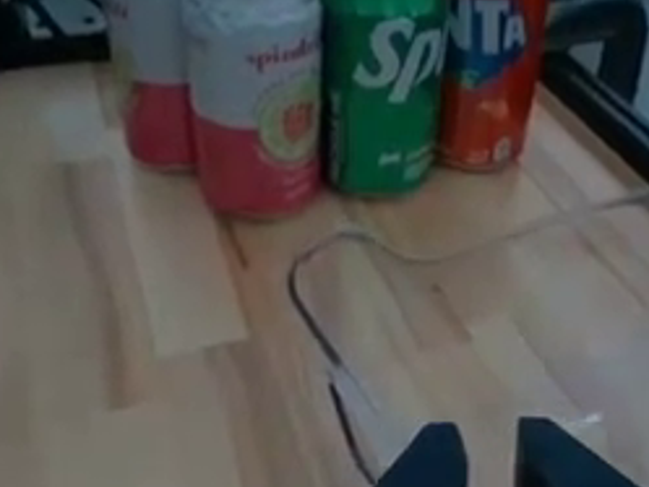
Operator: Report the depth value at pixel (647, 196).
Robot: Approximately 47.8 cm
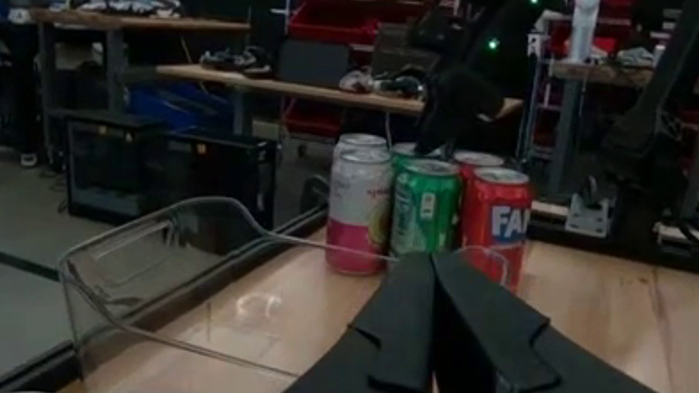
Operator: Report the depth value at pixel (436, 219).
Robot: Approximately 54.5 cm
